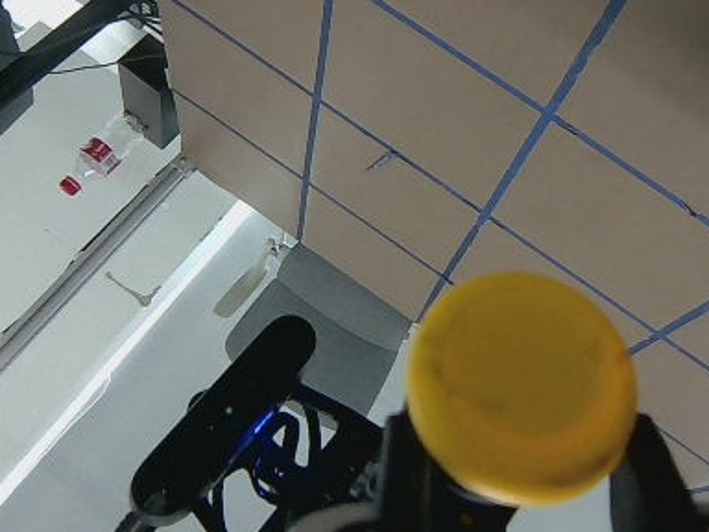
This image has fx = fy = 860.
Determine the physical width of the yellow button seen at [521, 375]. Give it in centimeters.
3.8 centimeters
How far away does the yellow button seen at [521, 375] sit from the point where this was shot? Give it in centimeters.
14.2 centimeters
